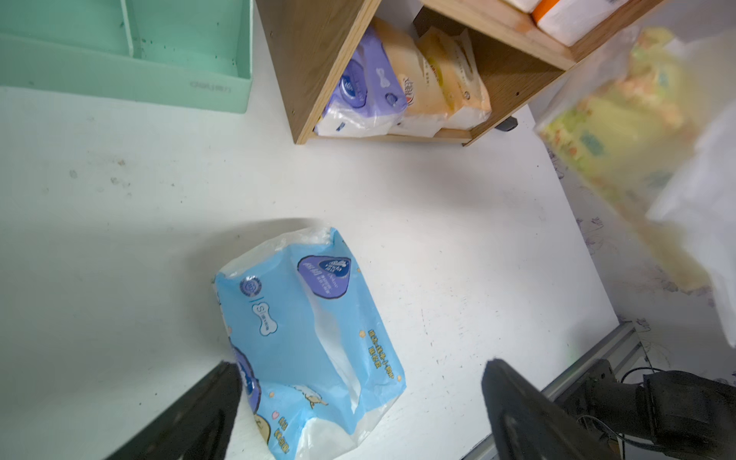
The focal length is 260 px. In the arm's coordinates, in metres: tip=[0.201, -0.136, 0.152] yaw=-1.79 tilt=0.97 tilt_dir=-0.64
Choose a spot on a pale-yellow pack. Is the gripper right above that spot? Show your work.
Pale-yellow pack: pixel (423, 120)
Going straight down, the gripper lands at: (291, 358)
Error right in the picture ≈ 0.140 m
Error up in the picture ≈ 0.253 m
Picture right, in the arm's axes = (cos(yaw), sin(yaw)) = (cos(-1.79), sin(-1.79)) = (-0.217, -0.976)
Picture up, in the arm's axes = (-sin(yaw), cos(yaw)) = (0.976, -0.217)
Move = error right × picture right + error up × picture up = 0.140 × (-0.217, -0.976) + 0.253 × (0.976, -0.217) = (0.217, -0.192) m
Target = tip + move = (0.201, -0.136) + (0.217, -0.192) = (0.418, -0.328) m
Distance to move = √(0.217² + (-0.192)²) = 0.290 m
Lined up (within 0.02 m)? 0.290 ≥ 0.02, so no
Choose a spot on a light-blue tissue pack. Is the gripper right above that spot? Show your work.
Light-blue tissue pack: pixel (318, 361)
Going straight down, the gripper lands at: (291, 358)
Error right in the picture ≈ 0.018 m
Error up in the picture ≈ -0.002 m
Picture right, in the arm's axes = (cos(yaw), sin(yaw)) = (cos(-1.79), sin(-1.79)) = (-0.217, -0.976)
Picture up, in the arm's axes = (-sin(yaw), cos(yaw)) = (0.976, -0.217)
Move = error right × picture right + error up × picture up = 0.018 × (-0.217, -0.976) + (-0.002) × (0.976, -0.217) = (-0.006, -0.017) m
Target = tip + move = (0.201, -0.136) + (-0.006, -0.017) = (0.195, -0.153) m
Distance to move = √((-0.006)² + (-0.017)²) = 0.018 m
Lined up (within 0.02 m)? 0.018 < 0.02, so yes
